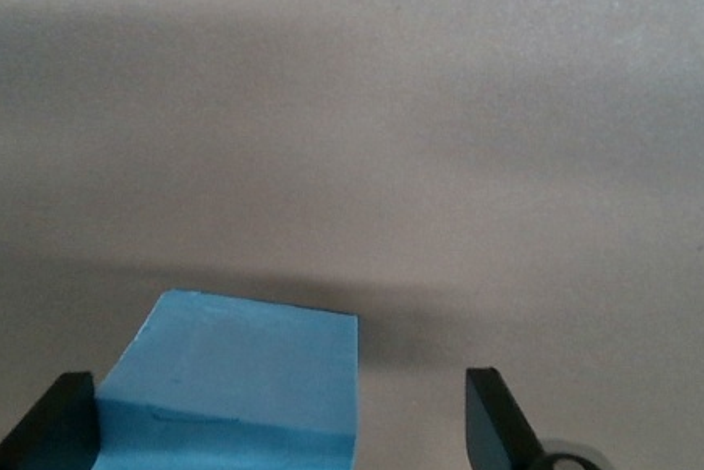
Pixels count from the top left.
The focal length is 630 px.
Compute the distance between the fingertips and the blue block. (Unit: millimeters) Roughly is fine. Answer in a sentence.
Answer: The fingertips are 27 mm from the blue block.
